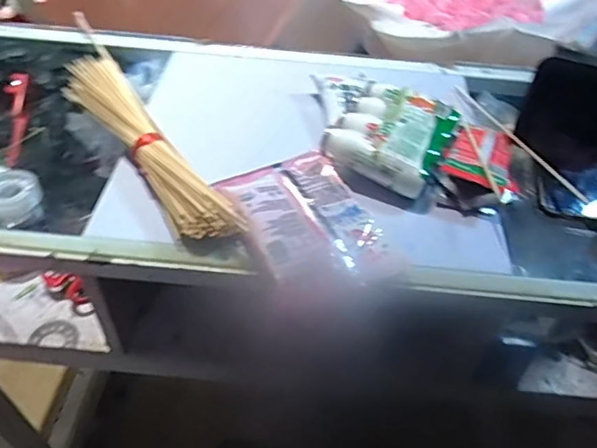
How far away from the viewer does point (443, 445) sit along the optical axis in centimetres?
118.9

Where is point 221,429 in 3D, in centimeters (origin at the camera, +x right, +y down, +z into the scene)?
(-17.9, 47.9, 123.0)

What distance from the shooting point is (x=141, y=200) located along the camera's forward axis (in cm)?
52.4

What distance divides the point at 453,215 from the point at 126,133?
1.135 feet

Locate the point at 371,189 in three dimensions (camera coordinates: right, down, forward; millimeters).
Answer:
(75, -35, 540)

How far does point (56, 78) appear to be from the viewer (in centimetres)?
67.7

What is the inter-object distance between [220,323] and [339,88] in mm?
307

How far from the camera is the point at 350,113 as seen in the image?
0.566 m

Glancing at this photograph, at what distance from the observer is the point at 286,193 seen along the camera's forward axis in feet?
1.637

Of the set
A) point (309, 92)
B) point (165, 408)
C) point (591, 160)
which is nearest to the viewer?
point (591, 160)

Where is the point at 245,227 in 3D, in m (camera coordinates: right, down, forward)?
(-0.045, 0.003, 0.450)

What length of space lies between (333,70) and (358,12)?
0.980ft

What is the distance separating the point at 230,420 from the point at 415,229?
918 mm

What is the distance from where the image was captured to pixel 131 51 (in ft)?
2.386

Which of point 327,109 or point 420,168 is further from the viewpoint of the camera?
point 327,109

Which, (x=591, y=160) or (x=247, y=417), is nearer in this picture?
(x=591, y=160)

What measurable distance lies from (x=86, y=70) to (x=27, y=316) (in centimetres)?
29.1

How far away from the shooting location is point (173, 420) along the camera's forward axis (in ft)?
3.910

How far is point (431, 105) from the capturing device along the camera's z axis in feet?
1.907

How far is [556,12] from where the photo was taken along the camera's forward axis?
2.786 feet

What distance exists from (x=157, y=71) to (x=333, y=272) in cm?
42.0

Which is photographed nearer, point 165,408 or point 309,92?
point 309,92

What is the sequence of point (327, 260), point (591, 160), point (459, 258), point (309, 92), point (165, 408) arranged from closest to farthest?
point (327, 260)
point (459, 258)
point (591, 160)
point (309, 92)
point (165, 408)
